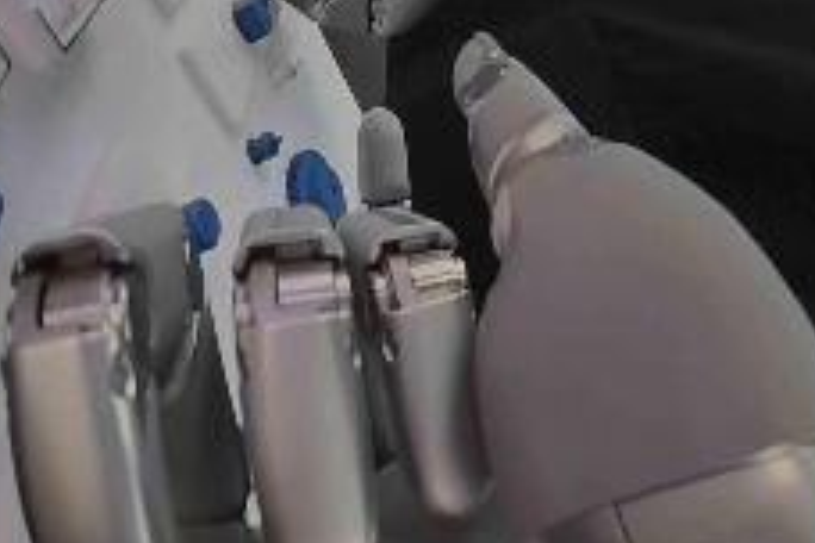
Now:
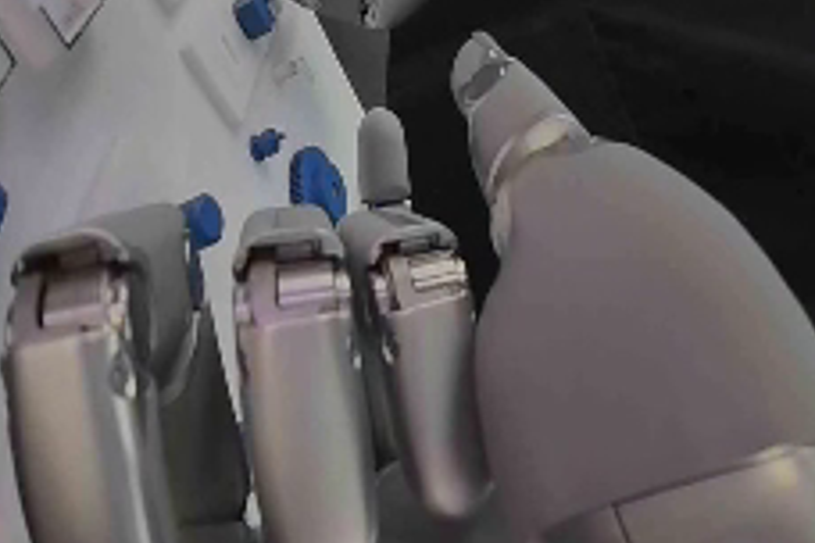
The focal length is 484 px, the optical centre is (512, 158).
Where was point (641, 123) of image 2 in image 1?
[640, 124]
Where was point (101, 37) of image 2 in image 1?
[98, 40]
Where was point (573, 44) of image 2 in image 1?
[573, 48]
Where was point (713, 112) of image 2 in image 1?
[712, 116]
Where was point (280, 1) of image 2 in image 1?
[280, 5]
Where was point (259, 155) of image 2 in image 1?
[257, 158]
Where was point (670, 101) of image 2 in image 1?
[669, 105]
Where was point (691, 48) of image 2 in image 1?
[691, 51]
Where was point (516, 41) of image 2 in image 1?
[517, 42]
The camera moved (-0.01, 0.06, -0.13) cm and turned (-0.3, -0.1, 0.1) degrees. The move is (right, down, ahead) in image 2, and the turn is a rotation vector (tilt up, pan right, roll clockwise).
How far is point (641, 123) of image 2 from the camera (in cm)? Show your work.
Match in image 1: (640, 124)
Lens distortion: small
Without the rotation = (640, 124) rotated by (0.3, 0.1, -0.1) degrees = (641, 121)
Shift in y = 121 - 123 = -2 px, too small to triangulate
Depth by eye ≈ 80.9 cm
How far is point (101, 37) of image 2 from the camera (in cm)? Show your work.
Match in image 1: (98, 40)
Lens distortion: too large to triangulate
Depth by eye ≈ 16.2 cm
